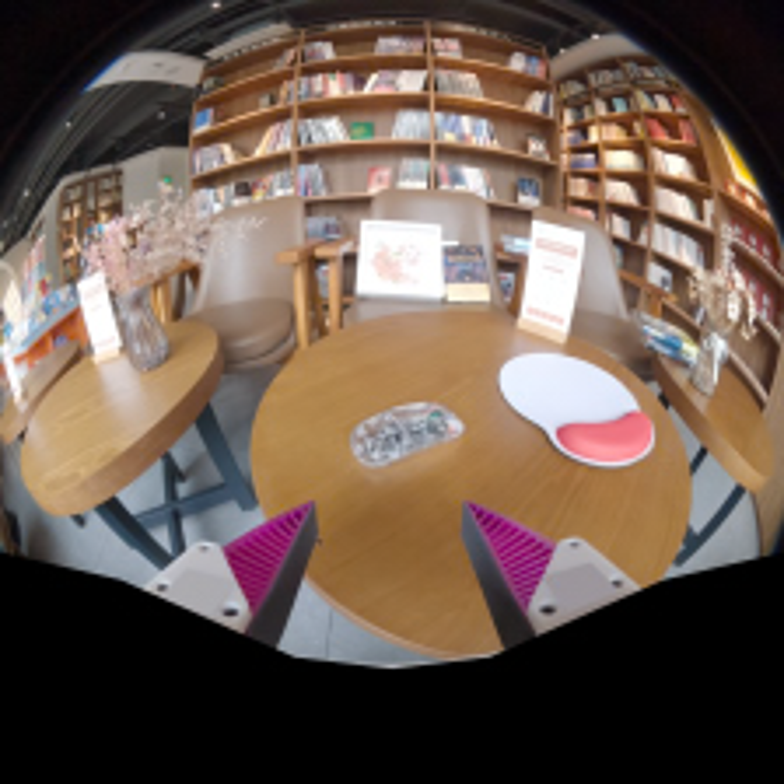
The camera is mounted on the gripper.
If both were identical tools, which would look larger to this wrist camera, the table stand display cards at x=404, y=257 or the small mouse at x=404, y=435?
the small mouse
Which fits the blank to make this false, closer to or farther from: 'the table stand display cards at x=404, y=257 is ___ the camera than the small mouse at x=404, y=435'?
closer to
